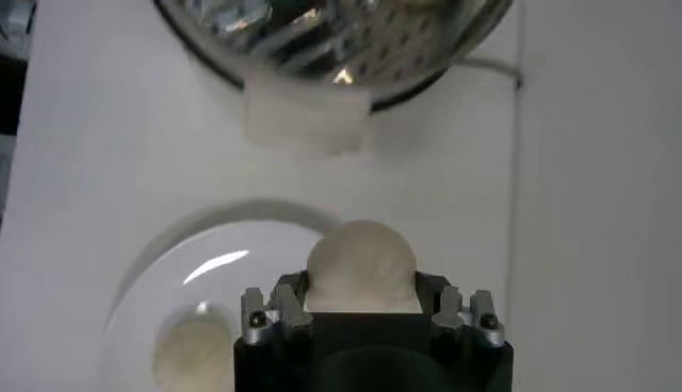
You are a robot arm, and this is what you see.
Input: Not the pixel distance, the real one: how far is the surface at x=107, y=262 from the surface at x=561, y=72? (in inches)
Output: 23.5 inches
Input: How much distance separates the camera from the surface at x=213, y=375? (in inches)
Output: 16.3 inches
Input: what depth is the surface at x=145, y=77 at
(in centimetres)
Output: 42.4 centimetres
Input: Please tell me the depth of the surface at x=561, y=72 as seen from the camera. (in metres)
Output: 0.437 metres
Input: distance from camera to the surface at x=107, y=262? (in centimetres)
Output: 40.1 centimetres
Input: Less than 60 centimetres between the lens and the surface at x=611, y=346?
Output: yep
